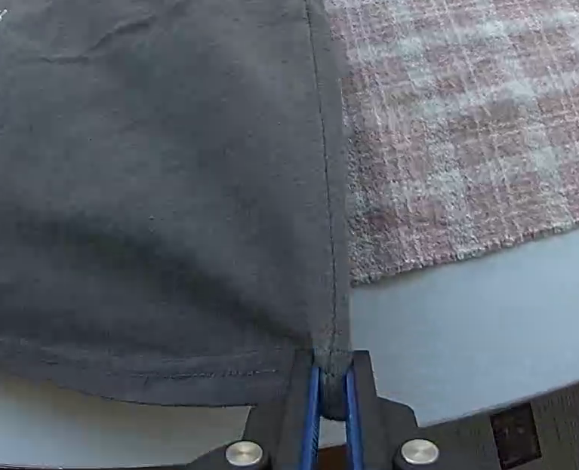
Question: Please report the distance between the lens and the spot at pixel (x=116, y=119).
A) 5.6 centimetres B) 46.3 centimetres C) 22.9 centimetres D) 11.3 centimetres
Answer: C) 22.9 centimetres

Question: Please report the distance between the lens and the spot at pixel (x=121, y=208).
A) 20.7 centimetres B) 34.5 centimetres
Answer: A) 20.7 centimetres

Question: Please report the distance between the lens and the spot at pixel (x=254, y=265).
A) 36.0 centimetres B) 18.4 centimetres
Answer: B) 18.4 centimetres

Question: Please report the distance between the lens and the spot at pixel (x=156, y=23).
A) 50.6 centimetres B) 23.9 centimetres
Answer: B) 23.9 centimetres

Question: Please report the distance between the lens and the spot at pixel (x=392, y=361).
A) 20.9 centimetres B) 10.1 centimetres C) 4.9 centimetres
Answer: A) 20.9 centimetres

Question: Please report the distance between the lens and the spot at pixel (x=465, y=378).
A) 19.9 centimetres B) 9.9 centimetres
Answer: A) 19.9 centimetres

